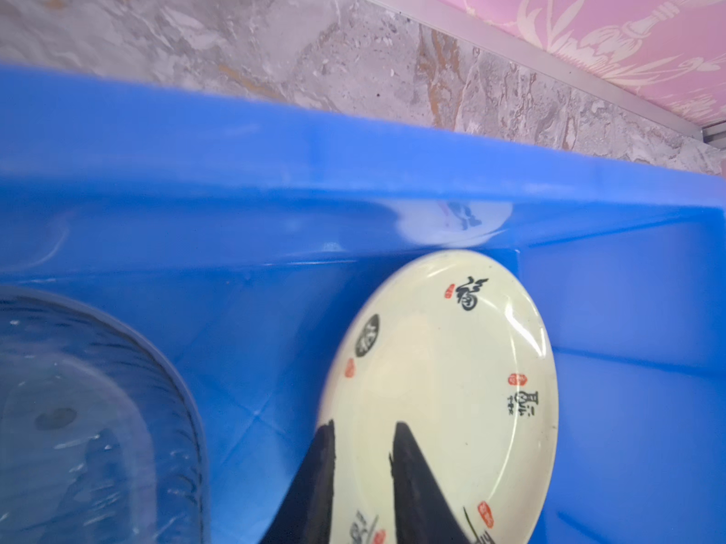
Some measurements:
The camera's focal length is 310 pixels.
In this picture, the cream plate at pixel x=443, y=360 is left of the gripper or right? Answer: right
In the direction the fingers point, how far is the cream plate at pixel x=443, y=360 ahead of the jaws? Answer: 6.0 cm
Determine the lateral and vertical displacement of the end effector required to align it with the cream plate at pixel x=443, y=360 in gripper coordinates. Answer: right by 4.2 cm; down by 2.6 cm
